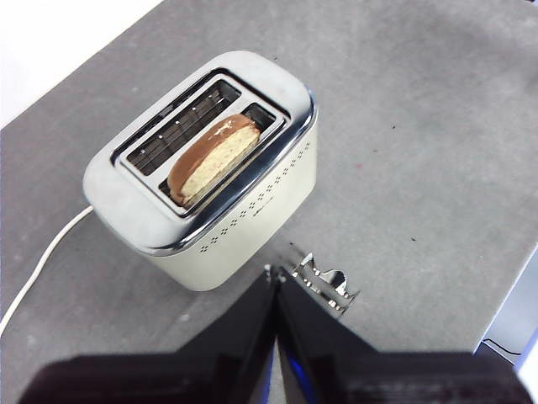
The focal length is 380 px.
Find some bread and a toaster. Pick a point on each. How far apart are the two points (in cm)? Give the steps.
Bread: at (215, 153), depth ≈ 35.0 cm
Toaster: at (203, 241), depth ≈ 37.7 cm
Difference in the image plane ≈ 8.6 cm
Depth difference = 37.7 − 35.0 = 2.7 cm
Distance = √(difference in the image plane² + depth difference²) = √(8.6² + 2.7²) = 9.0 cm
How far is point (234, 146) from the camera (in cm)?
36.7
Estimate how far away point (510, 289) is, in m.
0.484
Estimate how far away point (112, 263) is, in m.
0.549
